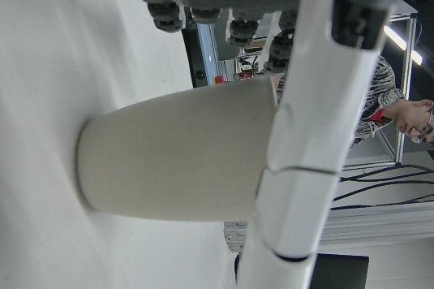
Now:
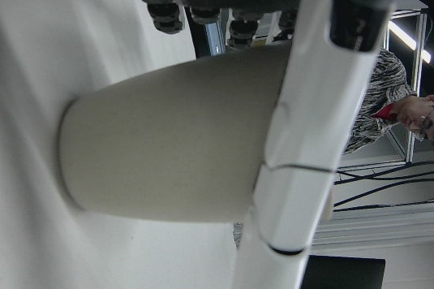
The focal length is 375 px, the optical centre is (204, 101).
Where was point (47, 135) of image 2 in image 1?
[67, 149]
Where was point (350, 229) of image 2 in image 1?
[333, 227]
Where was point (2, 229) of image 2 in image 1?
[37, 225]
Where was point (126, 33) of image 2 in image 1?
[128, 54]
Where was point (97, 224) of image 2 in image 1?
[105, 222]
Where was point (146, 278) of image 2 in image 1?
[144, 269]
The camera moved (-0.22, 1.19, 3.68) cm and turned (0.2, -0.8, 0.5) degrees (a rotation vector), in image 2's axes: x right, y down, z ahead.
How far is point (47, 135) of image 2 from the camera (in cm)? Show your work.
Same point in image 1: (67, 149)
Lens distortion: small
Corrected for the turn = (67, 149) rotated by (-0.2, 0.8, -0.5) degrees = (73, 151)
Shift in x = 73 - 47 = 26 px
Pixels from centre = 73 - 204 = -131 px
Depth = (focal length × move right - pixels from centre × move ahead) / shift = (375 × (-0.22) - (-131) × 3.68) / 26 = (-82.5 - (-482.08)) / 26 = 399.58 / 26 = 15.4 cm
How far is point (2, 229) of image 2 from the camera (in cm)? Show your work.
Same point in image 1: (37, 225)
Lens distortion: small
Corrected for the turn = (37, 225) rotated by (-0.2, 0.8, -0.5) degrees = (44, 227)
Shift in x = 44 - 2 = 42 px
Pixels from centre = 44 - 204 = -160 px
Depth = (focal length × move right - pixels from centre × move ahead) / shift = (375 × (-0.22) - (-160) × 3.68) / 42 = (-82.5 - (-588.8)) / 42 = 506.3 / 42 = 12.1 cm
